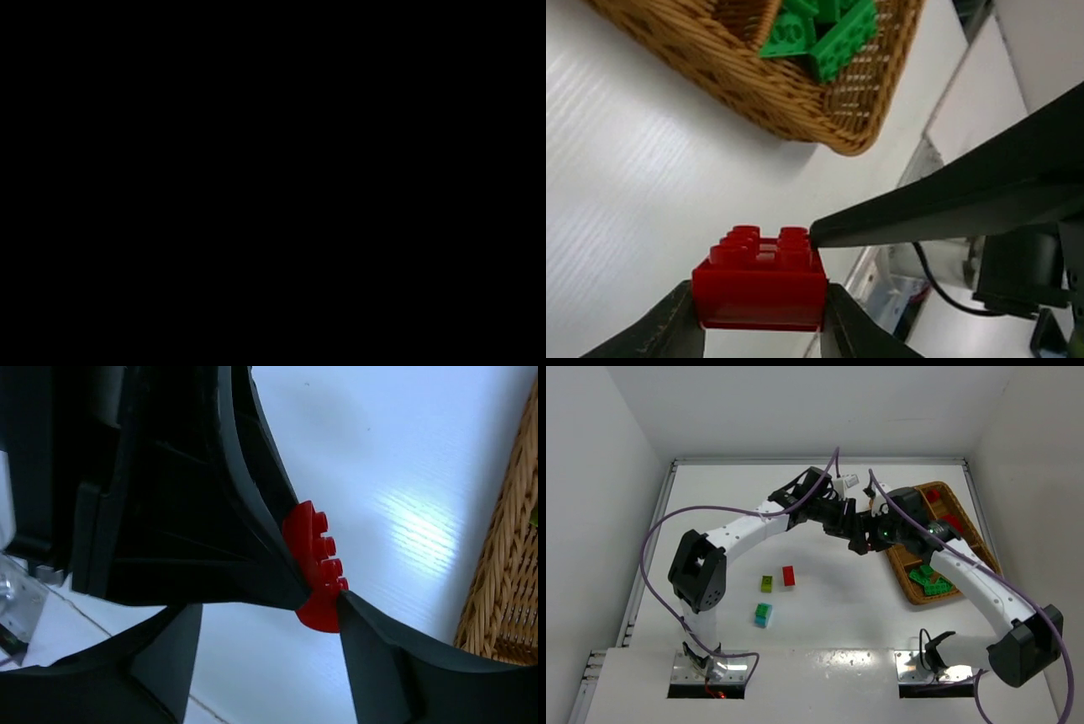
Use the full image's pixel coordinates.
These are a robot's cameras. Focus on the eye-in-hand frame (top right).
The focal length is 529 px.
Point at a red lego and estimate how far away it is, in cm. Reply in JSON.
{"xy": [759, 283], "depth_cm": 12.6}
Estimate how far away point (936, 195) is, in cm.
13.0
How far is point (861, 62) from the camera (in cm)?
40.7
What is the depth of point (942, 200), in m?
0.129
